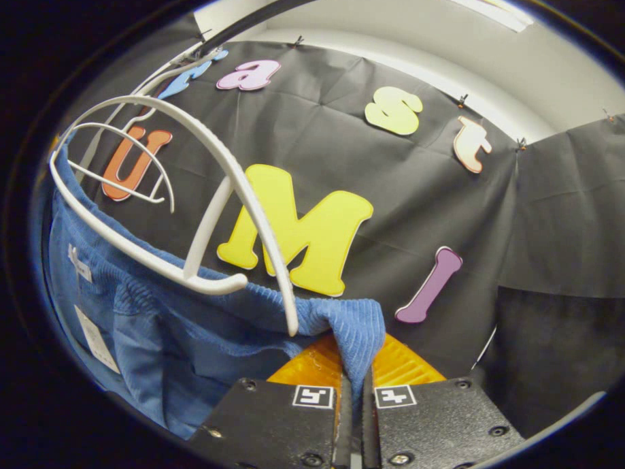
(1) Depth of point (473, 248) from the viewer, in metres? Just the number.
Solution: 0.575
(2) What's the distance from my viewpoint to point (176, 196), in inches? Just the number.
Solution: 19.7
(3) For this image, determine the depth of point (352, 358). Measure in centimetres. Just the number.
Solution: 8.3
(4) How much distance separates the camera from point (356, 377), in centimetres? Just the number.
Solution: 7.3
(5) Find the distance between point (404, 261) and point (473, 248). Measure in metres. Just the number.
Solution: 0.283
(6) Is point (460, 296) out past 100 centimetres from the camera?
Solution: No.
